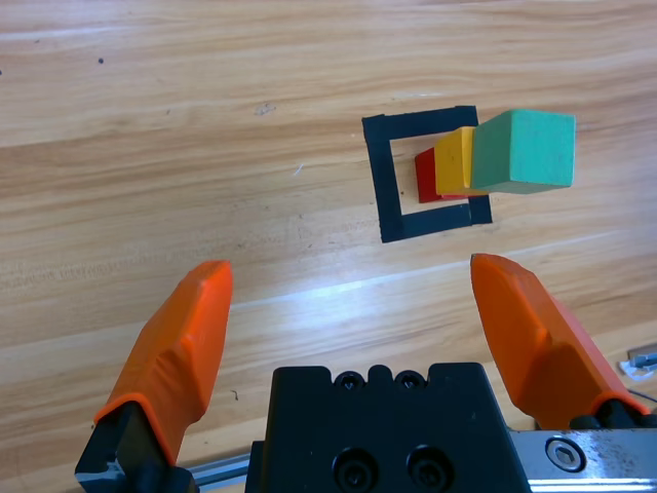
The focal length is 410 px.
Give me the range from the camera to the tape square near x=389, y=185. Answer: 33.3 cm
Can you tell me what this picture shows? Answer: A gripper with orange fingers is open above a wooden surface, where red, yellow and green blocks sit at a dark tape outline.
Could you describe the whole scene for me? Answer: The view looks down on a light wood-grain surface with a dark tape outline on it. Red, yellow and green blocks appear stacked at the outline, with the green one nearest the camera. Two orange gripper fingers and a black gripper body fill the lower part of the view.
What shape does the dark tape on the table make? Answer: It makes a square outline.
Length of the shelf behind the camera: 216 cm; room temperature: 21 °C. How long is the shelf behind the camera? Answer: 216 cm
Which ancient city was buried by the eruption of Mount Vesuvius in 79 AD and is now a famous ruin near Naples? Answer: It was Pompeii.
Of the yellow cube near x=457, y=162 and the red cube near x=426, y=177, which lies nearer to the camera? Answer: the yellow cube
